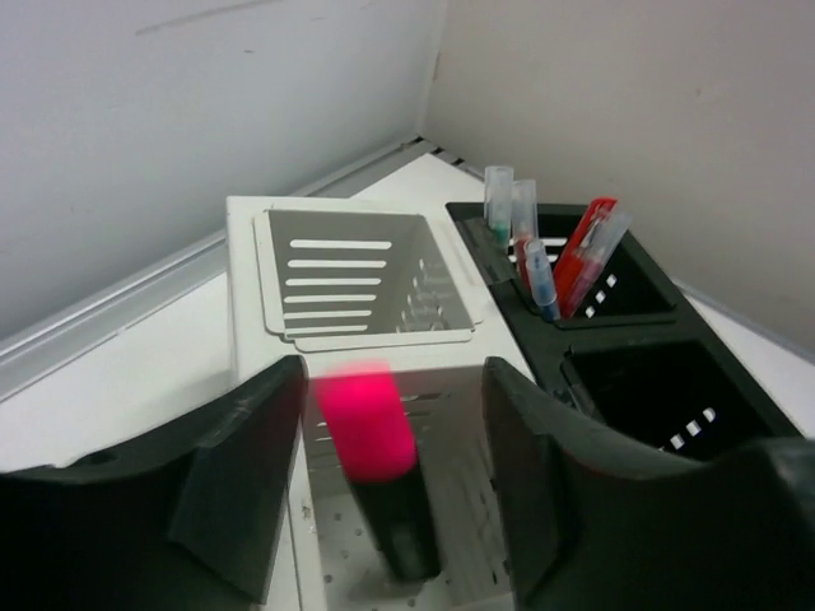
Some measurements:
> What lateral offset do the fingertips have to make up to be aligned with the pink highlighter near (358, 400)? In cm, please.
Maybe 1.1 centimeters left.
